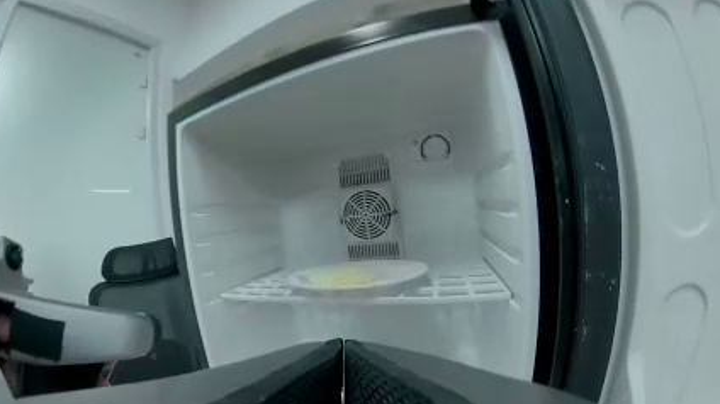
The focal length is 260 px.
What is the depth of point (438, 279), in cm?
29.1
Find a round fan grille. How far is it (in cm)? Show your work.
Pixel: (367, 213)
Endpoints: (350, 197), (384, 231)
Span in the image = √((384 − 350)² + (231 − 197)²) = 48 px
Physical span ≈ 7.9 cm
Depth = focal length × physical span ÷ span in the image = 260 × 7.9 ÷ 48 = 42.8 cm
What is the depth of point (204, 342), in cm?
29.6
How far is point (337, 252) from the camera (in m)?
0.449
